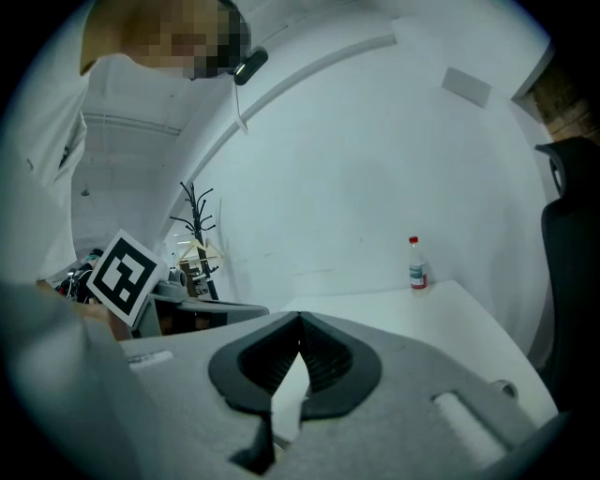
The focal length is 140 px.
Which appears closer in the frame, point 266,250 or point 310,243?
point 310,243

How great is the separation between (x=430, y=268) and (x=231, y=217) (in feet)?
4.426

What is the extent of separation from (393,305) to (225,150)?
5.428 ft

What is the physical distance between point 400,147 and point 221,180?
135.8 cm

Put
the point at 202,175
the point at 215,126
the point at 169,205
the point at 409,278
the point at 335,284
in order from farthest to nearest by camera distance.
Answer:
the point at 169,205 > the point at 202,175 > the point at 215,126 > the point at 335,284 > the point at 409,278

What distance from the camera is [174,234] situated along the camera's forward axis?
4050 millimetres

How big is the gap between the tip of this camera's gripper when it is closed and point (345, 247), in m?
0.611

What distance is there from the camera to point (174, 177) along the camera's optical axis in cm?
182.9

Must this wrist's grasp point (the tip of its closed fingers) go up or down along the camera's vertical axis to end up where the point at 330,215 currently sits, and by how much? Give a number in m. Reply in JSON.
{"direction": "up", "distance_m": 0.181}

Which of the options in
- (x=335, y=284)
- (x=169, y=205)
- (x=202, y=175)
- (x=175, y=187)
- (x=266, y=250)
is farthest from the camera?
(x=169, y=205)

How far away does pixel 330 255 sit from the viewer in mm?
717

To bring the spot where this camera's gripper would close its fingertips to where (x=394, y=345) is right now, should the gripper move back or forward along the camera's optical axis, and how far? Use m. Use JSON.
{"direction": "back", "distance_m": 0.055}

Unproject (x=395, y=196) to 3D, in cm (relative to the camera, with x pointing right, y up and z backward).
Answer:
(41.6, 19.3, -53.5)

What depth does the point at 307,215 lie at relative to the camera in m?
0.757

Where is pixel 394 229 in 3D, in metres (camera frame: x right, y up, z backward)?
(0.414, 0.050, -0.553)

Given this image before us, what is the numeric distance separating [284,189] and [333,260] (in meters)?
0.495

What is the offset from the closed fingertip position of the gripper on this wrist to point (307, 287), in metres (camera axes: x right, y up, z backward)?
(0.055, -0.221, -0.697)

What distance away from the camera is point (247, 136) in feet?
3.100

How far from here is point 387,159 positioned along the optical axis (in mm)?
526

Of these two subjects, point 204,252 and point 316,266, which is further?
point 204,252

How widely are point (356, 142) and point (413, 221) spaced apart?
1.490 ft

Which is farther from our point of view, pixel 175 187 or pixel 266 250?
pixel 175 187

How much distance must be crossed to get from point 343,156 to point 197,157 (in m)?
1.693

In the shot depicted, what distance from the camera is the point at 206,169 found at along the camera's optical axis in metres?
1.312

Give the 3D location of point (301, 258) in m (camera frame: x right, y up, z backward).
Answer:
(0.009, -0.101, -0.806)

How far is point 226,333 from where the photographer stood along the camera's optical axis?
66 mm

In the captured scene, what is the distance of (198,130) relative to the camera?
1321 mm
